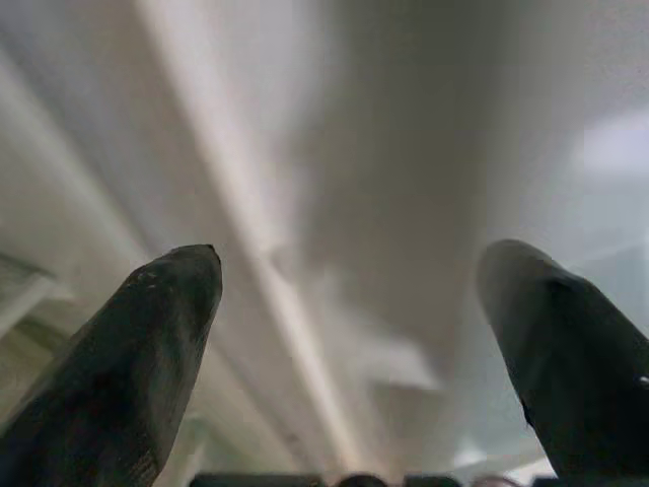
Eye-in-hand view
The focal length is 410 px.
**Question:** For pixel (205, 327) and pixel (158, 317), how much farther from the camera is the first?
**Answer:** about 0.9 inches

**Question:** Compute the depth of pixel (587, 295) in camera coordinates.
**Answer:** about 2.9 inches

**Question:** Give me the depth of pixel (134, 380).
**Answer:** about 2.4 inches

